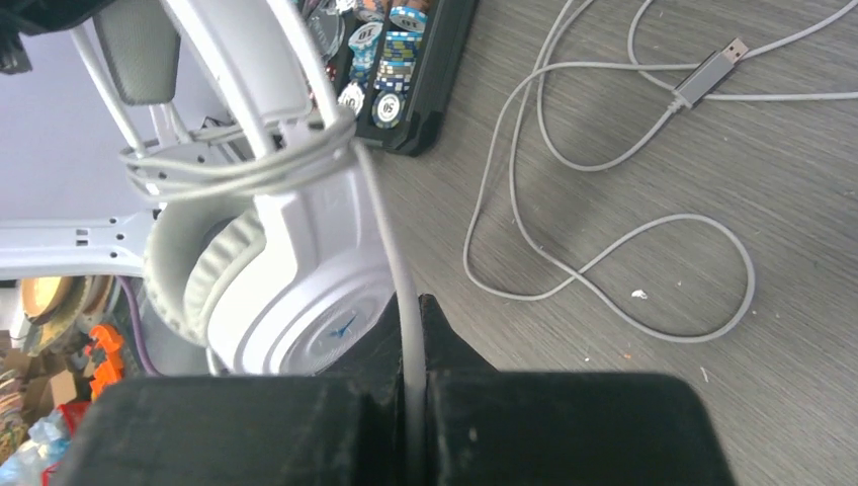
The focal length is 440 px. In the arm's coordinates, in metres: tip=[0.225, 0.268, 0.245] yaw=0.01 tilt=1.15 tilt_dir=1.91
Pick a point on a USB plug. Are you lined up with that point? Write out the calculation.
USB plug: at (713, 70)
Spot straight below the gripper: (597, 312)
Offset right in the picture ≈ 0.094 m
Offset up in the picture ≈ 0.158 m
Picture right, in the arm's axes = (cos(yaw), sin(yaw)) = (cos(0.01), sin(0.01)) = (1.000, 0.010)
Picture up, in the arm's axes = (-sin(yaw), cos(yaw)) = (-0.010, 1.000)
Move = offset right * picture right + offset up * picture up = 0.094 * (1.000, 0.010) + 0.158 * (-0.010, 1.000) = (0.092, 0.159) m
Target = tip + move = (0.225, 0.268) + (0.092, 0.159) = (0.317, 0.427) m
Length of the move = sqrt(0.092^2 + 0.159^2) = 0.184 m
Lined up (within 0.02 m)? 0.184 >= 0.02, so no
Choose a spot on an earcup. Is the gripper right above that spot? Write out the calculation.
Earcup: at (177, 243)
Spot straight below the gripper: (597, 312)
Offset right in the picture ≈ -0.150 m
Offset up in the picture ≈ 0.035 m
Picture right, in the arm's axes = (cos(yaw), sin(yaw)) = (cos(0.01), sin(0.01)) = (1.000, 0.010)
Picture up, in the arm's axes = (-sin(yaw), cos(yaw)) = (-0.010, 1.000)
Move = offset right * picture right + offset up * picture up = -0.150 * (1.000, 0.010) + 0.035 * (-0.010, 1.000) = (-0.150, 0.034) m
Target = tip + move = (0.225, 0.268) + (-0.150, 0.034) = (0.075, 0.302) m
Length of the move = sqrt((-0.150)^2 + 0.034^2) = 0.154 m
Lined up (within 0.02 m)? 0.154 >= 0.02, so no
